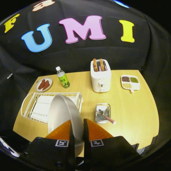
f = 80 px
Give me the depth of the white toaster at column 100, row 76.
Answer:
The camera sees the white toaster at column 100, row 76 at a depth of 41.5 centimetres.
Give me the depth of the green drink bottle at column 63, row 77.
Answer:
The camera sees the green drink bottle at column 63, row 77 at a depth of 51.2 centimetres.
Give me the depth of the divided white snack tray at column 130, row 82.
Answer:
The camera sees the divided white snack tray at column 130, row 82 at a depth of 51.1 centimetres.
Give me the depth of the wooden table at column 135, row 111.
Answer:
The camera sees the wooden table at column 135, row 111 at a depth of 36.6 centimetres.
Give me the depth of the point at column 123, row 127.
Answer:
The camera sees the point at column 123, row 127 at a depth of 31.7 centimetres.
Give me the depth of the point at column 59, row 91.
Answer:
The camera sees the point at column 59, row 91 at a depth of 58.6 centimetres.
